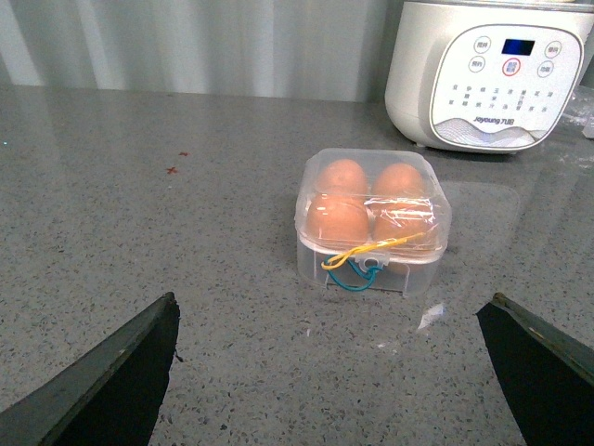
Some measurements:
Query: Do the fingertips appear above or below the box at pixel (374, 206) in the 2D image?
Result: Below.
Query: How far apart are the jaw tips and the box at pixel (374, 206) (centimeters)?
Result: 14.9 cm.
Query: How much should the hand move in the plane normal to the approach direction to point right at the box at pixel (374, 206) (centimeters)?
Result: Right by 4.2 cm, down by 3.8 cm.
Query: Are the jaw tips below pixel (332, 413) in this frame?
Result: No.
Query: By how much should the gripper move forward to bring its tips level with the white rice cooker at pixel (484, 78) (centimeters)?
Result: 34.6 cm.
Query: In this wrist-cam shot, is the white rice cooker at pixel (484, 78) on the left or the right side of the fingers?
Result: Right.
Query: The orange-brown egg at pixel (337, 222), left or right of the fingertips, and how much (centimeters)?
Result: Right by 1.7 cm.
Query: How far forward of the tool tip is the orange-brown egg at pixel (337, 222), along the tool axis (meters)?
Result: 0.123 m.
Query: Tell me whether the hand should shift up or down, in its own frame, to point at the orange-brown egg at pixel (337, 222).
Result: Down.
